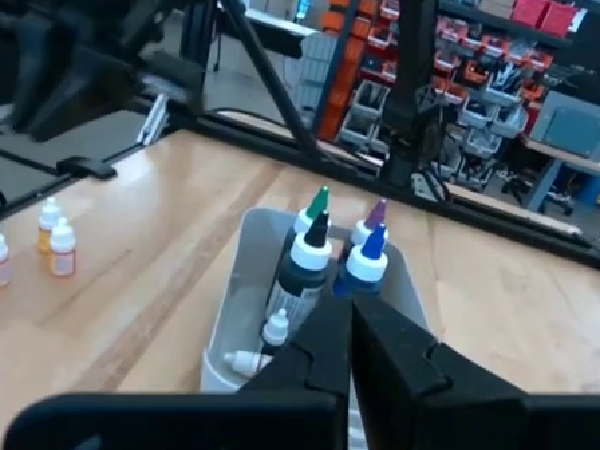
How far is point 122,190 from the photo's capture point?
19.19 inches

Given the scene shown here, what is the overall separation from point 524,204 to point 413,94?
2.223 metres

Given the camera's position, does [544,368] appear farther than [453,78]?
No

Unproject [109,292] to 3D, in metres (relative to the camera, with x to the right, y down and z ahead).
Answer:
(-0.152, 0.054, 0.346)

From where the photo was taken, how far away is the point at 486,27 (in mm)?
1972

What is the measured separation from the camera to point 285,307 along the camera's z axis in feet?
1.026

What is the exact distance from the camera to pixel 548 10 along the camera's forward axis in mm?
1897

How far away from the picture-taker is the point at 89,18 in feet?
0.979

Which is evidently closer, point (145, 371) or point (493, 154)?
point (145, 371)

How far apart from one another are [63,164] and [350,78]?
214.4 centimetres

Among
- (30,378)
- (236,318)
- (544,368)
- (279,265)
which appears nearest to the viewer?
(30,378)

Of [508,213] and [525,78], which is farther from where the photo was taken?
[525,78]

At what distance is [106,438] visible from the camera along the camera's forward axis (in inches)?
1.40

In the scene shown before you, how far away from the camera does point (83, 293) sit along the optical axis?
0.337 m

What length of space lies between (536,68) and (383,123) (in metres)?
1.736

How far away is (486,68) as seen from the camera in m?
2.016

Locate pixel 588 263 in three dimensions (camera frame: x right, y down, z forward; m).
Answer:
(0.454, 0.060, 0.667)

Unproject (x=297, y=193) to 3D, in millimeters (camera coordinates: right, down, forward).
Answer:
(-2, -44, 607)

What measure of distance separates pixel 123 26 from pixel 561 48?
7.270ft

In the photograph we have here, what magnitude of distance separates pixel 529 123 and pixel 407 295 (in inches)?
85.25

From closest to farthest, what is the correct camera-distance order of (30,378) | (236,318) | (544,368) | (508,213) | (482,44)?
(30,378), (236,318), (544,368), (508,213), (482,44)

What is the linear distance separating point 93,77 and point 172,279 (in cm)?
17.2

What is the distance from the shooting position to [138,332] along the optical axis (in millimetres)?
318
